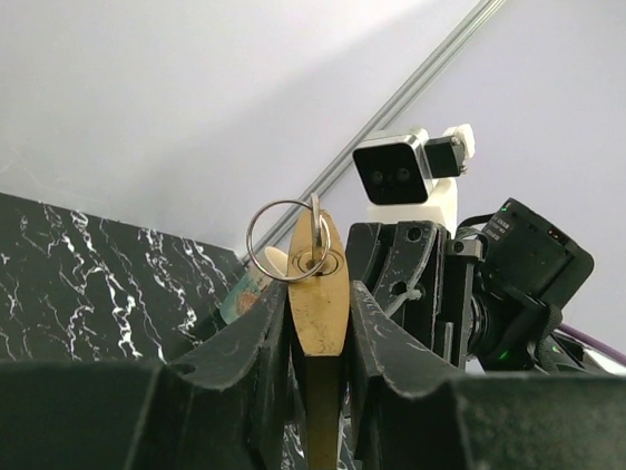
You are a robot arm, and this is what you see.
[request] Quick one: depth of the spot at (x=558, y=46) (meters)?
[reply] 0.808
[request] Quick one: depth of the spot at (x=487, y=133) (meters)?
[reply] 0.841
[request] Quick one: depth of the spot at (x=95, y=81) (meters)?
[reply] 0.560
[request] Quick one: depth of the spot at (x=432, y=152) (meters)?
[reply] 0.247
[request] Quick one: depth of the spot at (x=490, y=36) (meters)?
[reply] 0.878
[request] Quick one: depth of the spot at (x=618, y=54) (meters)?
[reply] 0.754
